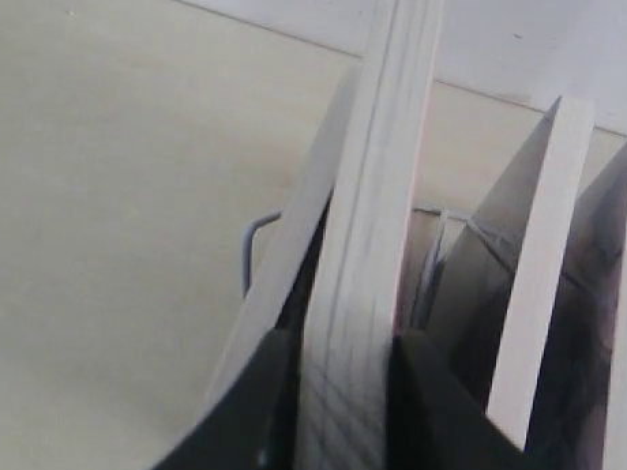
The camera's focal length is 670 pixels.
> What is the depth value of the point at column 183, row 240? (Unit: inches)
16.8 inches
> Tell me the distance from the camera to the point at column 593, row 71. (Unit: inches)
15.1 inches
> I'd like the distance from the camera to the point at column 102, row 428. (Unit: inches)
15.5 inches
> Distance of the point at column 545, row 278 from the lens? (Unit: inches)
7.2 inches
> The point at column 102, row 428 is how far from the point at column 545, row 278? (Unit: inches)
11.6 inches
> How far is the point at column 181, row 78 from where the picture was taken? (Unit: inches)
18.5 inches
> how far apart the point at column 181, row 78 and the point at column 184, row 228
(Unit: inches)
4.4 inches
